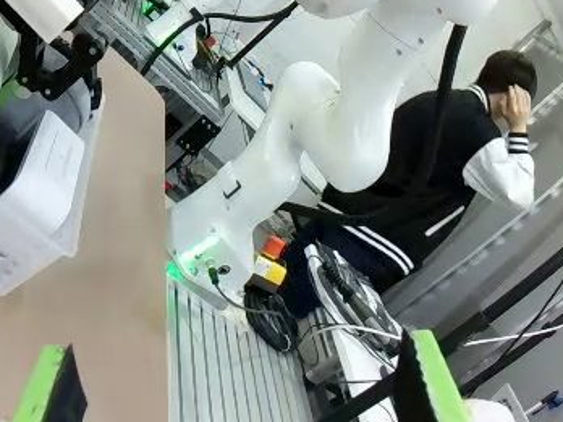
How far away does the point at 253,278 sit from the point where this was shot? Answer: 115.7 cm
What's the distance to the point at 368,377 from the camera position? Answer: 120.4 cm
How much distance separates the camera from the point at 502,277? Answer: 373.1 cm
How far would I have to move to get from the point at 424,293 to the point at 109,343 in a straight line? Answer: 376.6 cm
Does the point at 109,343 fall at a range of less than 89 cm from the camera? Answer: yep
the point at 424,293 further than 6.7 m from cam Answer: nope
